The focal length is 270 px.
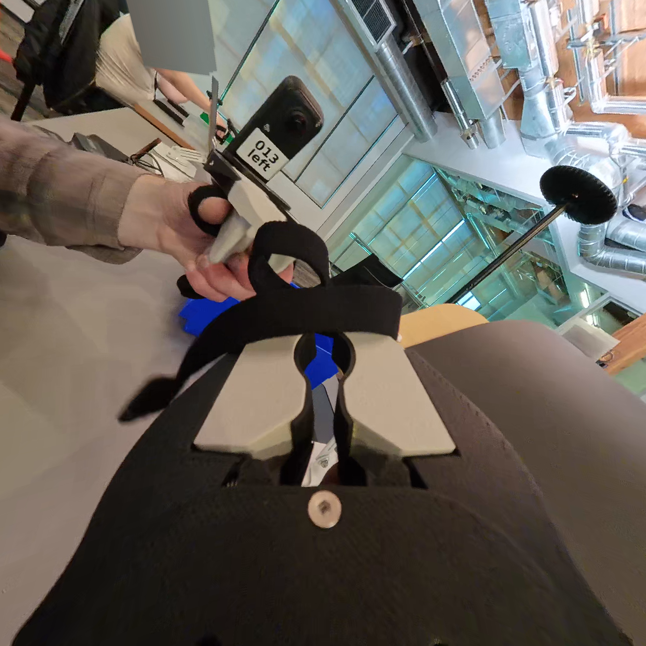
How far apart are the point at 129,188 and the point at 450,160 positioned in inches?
183.19

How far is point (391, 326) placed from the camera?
10.7cm

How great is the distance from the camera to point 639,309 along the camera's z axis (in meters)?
2.822

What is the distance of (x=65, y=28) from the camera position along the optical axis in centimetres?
113.3

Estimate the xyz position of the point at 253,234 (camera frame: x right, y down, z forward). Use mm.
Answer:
(-46, -59, 179)

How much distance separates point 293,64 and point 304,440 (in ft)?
17.691

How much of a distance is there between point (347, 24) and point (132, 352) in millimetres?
5519

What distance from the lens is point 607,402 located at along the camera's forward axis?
1.094 feet

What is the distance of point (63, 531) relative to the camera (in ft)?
0.636

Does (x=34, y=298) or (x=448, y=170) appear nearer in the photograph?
(x=34, y=298)

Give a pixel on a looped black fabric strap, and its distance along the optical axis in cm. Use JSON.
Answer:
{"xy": [297, 307], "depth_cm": 9.9}

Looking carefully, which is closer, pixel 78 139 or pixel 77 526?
pixel 77 526

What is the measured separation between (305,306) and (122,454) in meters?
0.268

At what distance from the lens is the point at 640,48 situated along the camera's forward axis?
2.161 metres

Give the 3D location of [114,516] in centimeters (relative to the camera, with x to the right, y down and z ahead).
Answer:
(-4.0, 3.7, 5.2)

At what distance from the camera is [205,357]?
0.109 m

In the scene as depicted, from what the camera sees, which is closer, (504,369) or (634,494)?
(634,494)

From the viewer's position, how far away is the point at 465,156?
3.677 metres
